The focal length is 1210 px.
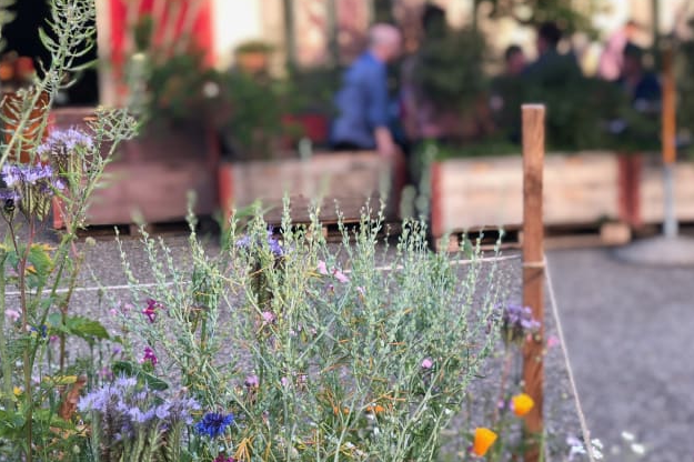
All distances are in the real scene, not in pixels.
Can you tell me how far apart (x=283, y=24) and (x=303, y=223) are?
9.24 meters

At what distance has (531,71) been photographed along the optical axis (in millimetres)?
8701

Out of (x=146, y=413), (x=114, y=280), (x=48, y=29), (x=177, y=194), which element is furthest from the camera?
(x=177, y=194)

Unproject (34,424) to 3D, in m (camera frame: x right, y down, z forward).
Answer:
(-0.55, 0.34, 2.13)

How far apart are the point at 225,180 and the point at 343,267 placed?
5.84m

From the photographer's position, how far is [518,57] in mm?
8990

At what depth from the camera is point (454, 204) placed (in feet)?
27.0

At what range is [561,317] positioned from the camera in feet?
21.4

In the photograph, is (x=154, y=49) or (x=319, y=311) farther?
(x=154, y=49)

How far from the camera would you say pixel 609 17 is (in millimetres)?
10917

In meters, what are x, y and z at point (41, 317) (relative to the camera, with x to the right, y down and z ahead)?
(-0.54, 0.15, 2.12)

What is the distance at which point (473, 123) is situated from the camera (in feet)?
28.7

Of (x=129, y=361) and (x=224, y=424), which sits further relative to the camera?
(x=129, y=361)

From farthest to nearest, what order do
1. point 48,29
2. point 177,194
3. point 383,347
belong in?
point 177,194
point 48,29
point 383,347

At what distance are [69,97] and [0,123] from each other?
20.1 feet

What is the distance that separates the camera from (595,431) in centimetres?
435

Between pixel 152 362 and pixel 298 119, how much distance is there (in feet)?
24.1

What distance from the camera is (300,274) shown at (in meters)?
1.98

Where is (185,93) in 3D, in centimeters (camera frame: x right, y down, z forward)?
(-107, -91, 799)

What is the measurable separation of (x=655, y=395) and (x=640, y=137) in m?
4.28

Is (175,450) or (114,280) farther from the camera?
(114,280)

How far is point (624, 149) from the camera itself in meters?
8.67

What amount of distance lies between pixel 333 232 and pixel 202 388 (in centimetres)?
49
